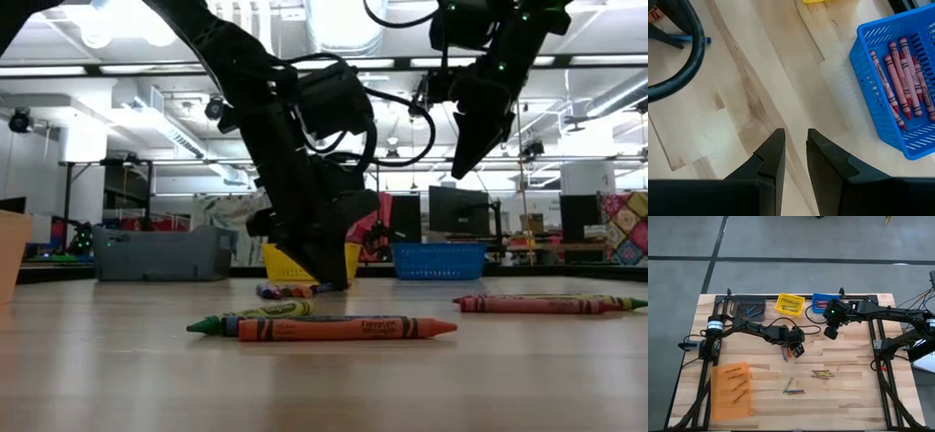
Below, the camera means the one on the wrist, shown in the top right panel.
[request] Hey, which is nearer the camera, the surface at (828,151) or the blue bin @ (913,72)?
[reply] The surface at (828,151) is in front.
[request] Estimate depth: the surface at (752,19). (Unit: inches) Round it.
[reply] The camera is 10 in from the surface at (752,19).
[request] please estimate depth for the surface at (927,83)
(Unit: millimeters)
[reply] That's 271 mm.
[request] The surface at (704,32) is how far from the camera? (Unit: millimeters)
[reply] It's 243 mm away.
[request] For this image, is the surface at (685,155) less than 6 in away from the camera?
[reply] no
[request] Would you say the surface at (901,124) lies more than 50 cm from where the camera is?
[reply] no
